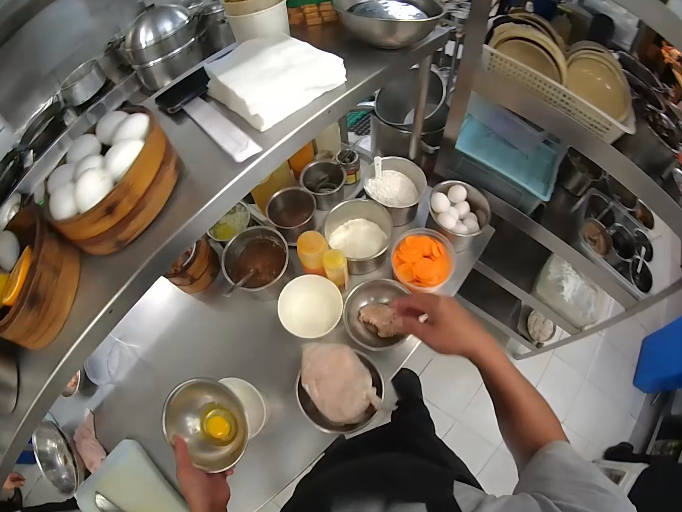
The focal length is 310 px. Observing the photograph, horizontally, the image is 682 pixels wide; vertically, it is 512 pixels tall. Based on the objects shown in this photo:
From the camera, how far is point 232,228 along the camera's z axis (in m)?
0.737

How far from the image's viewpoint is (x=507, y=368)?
36.6 cm

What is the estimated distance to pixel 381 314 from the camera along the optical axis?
0.673 meters

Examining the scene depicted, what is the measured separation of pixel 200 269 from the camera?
688 mm

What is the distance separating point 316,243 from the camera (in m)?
0.613

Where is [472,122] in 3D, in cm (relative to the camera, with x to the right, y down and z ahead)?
(36.9, -36.4, 74.9)

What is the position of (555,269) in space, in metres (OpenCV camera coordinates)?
(0.780, 0.063, 0.929)

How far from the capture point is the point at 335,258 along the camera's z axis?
0.604 meters

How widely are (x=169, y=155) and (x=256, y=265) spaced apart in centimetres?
46.7

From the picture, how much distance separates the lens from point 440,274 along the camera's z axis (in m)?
0.672

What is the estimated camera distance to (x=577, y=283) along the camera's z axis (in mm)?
931

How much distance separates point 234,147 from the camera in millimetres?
296

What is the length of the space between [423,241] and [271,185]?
15.30 inches

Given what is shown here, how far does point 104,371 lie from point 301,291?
610 mm

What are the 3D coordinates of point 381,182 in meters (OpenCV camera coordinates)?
(0.103, -0.184, 0.763)

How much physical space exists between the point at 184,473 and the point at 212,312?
0.443m
